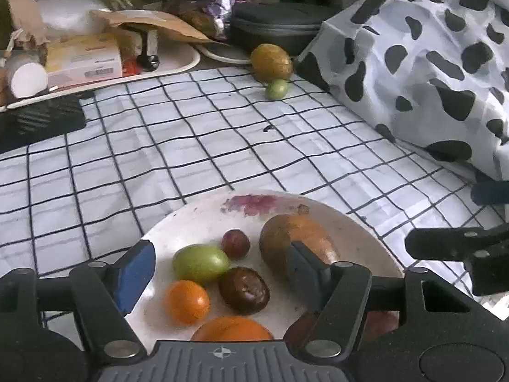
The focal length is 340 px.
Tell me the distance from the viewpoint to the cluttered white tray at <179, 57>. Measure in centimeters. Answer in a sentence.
It's 51.1 centimetres away.
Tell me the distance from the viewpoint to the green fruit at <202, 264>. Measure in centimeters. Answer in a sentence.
It's 22.0 centimetres away.
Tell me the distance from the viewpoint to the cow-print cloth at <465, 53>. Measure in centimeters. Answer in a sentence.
It's 45.3 centimetres away.
